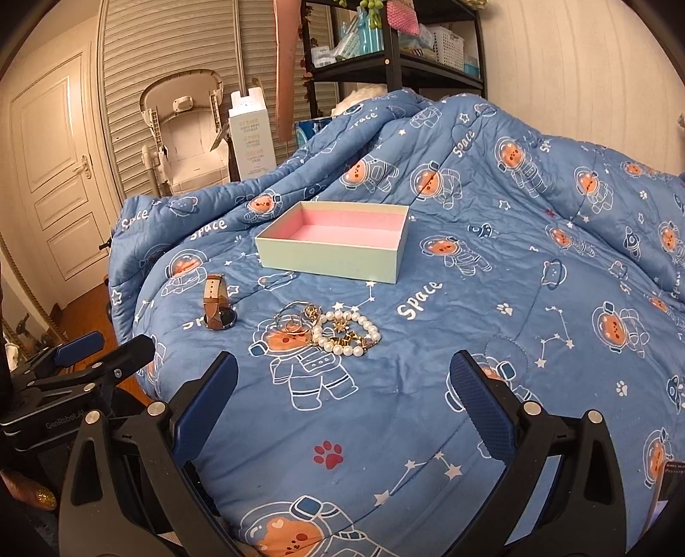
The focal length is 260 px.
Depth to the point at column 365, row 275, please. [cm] 33.2cm
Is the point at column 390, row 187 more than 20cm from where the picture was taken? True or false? true
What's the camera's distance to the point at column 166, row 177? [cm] 105.1cm
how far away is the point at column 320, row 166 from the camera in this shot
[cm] 49.9cm
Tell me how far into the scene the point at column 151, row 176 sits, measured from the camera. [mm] 1031mm
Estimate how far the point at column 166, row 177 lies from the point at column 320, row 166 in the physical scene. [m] 1.049m
